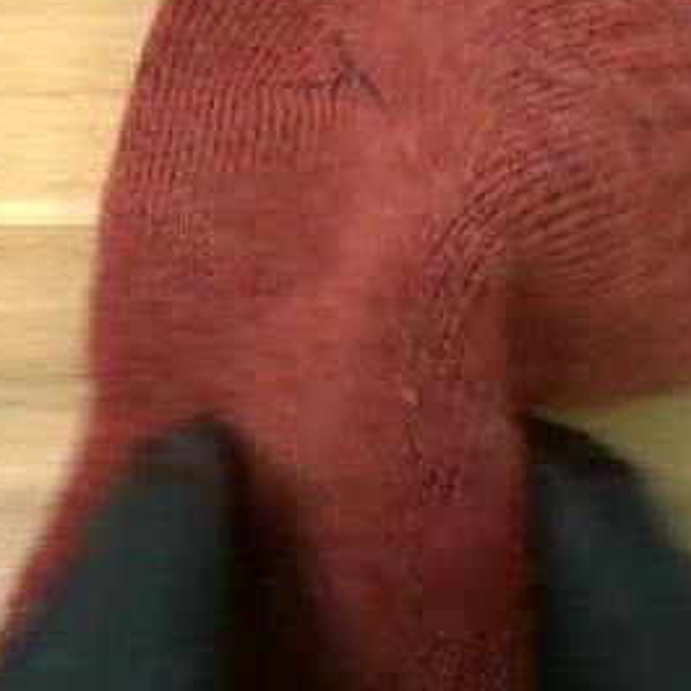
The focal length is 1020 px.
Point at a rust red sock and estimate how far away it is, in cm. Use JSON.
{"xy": [431, 194], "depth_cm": 9.1}
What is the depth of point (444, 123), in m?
0.10
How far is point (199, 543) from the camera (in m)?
0.07
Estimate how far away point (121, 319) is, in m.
0.10
